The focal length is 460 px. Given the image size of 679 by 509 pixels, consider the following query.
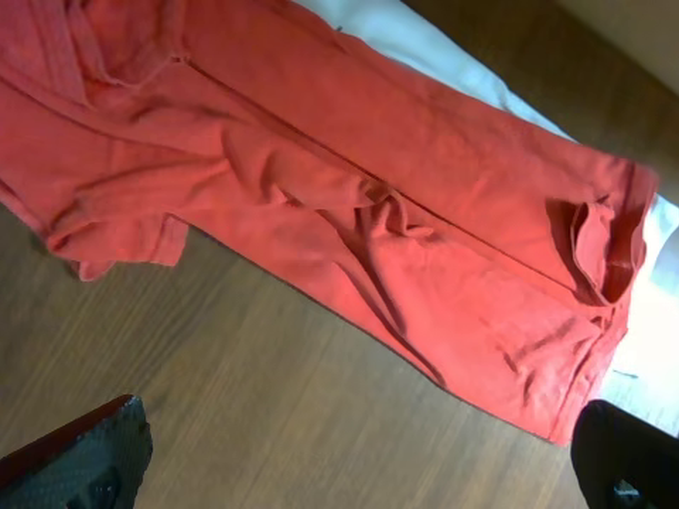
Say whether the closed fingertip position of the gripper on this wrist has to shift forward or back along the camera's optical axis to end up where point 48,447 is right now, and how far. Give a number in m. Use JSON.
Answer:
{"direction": "back", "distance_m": 0.024}

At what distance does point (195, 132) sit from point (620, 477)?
0.895ft

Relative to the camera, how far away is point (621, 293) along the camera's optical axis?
341 mm

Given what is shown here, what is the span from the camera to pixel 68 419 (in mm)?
283

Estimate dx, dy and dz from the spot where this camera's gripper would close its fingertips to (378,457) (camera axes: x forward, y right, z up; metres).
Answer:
(0.225, 0.023, -0.108)

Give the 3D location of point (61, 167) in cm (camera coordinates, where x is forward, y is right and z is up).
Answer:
(27.0, -15.9, 5.0)

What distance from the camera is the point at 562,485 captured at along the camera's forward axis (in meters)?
0.35

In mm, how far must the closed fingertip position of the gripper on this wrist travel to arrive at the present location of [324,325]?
218

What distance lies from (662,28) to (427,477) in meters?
0.37

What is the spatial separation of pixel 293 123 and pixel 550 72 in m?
0.20

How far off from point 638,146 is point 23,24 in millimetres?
429

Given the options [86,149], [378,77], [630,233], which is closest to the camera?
[86,149]

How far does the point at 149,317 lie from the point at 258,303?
67 millimetres

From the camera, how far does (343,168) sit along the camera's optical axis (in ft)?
1.00

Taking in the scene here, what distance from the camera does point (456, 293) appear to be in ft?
1.06

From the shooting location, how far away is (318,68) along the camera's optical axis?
0.30 m

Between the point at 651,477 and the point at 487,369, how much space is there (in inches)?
10.79

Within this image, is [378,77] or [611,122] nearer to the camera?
[378,77]

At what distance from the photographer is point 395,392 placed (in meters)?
0.32

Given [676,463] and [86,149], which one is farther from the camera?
[86,149]

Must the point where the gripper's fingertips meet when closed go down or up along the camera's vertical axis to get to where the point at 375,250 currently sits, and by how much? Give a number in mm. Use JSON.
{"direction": "up", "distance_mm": 37}

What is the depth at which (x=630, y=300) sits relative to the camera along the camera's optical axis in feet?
1.14

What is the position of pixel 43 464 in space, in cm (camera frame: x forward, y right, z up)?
(6.7, -4.2, -3.0)

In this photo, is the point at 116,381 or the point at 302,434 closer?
the point at 116,381

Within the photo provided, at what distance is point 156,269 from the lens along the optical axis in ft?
0.96

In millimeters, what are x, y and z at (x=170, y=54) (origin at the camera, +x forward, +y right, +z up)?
(277, -101, 120)

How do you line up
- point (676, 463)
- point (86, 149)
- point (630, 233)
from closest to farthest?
point (676, 463) → point (86, 149) → point (630, 233)
